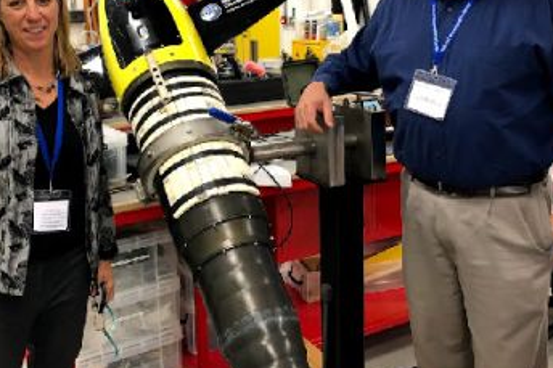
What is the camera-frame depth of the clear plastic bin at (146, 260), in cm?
235.9
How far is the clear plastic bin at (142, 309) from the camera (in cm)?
240.0
